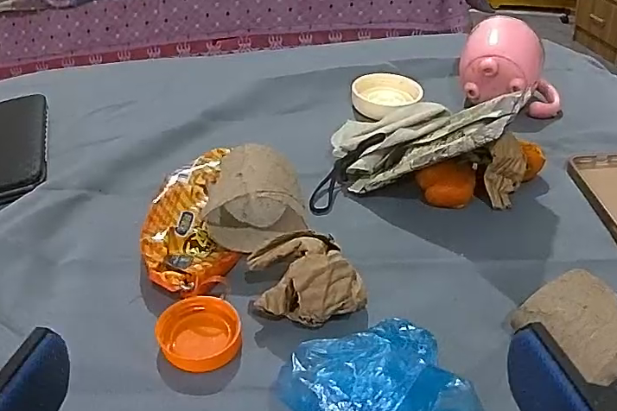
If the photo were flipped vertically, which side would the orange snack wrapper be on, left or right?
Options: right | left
left
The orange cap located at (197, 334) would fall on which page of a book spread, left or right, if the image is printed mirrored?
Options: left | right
right
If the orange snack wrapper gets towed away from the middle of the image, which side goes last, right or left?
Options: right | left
right
